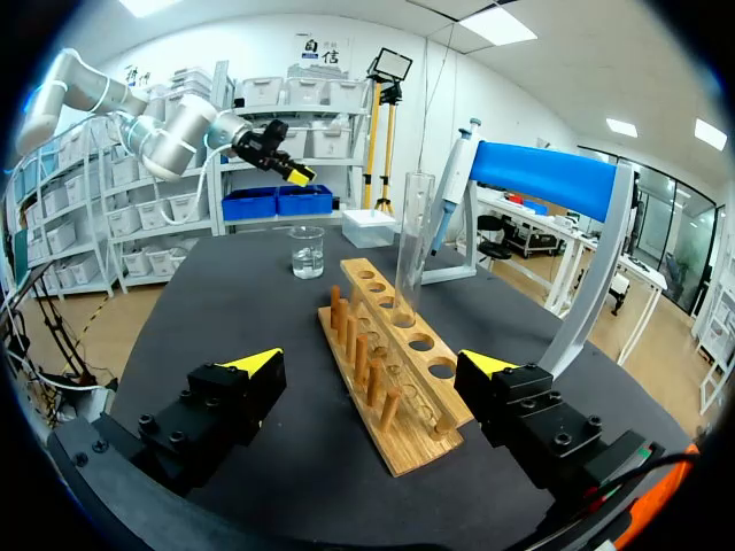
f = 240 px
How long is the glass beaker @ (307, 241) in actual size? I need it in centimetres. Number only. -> 9.6
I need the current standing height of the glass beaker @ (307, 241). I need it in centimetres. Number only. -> 8.0
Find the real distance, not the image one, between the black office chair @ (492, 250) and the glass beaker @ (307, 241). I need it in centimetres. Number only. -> 188.3
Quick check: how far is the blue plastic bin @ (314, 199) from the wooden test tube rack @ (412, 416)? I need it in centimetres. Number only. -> 169.8
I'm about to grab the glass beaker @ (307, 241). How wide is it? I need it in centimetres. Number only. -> 5.4
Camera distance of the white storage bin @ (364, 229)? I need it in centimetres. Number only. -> 56.8
